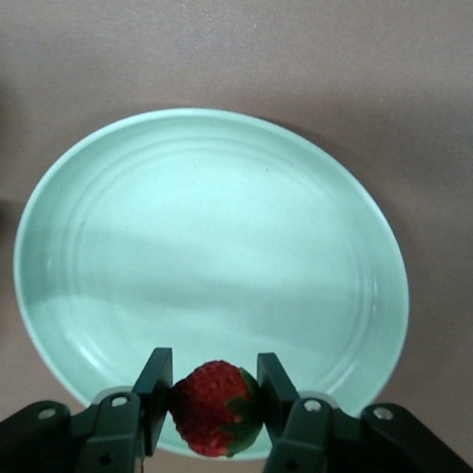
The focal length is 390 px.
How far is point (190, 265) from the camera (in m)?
0.214
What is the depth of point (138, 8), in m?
0.173
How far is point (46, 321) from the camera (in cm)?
21.9
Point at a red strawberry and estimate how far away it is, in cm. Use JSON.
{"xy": [214, 407], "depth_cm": 13.1}
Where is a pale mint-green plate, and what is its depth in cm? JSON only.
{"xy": [195, 232], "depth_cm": 20.6}
